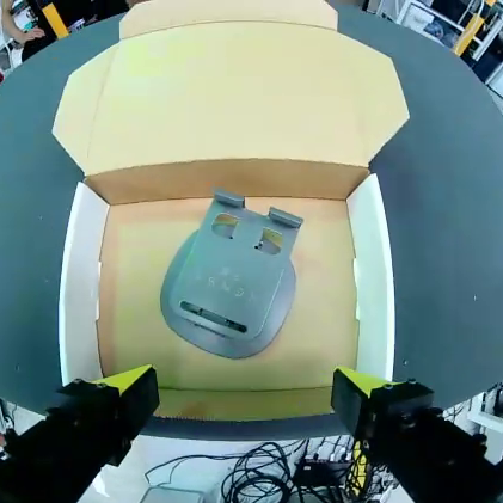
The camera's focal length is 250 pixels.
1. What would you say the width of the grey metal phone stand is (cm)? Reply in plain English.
To grasp the grey metal phone stand, the gripper must open about 8.2 centimetres.
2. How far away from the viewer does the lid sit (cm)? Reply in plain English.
The distance between the lens and the lid is 13.1 centimetres.
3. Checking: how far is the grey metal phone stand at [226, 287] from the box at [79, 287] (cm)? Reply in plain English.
The segment joining the grey metal phone stand and the box has a length of 10.0 centimetres.
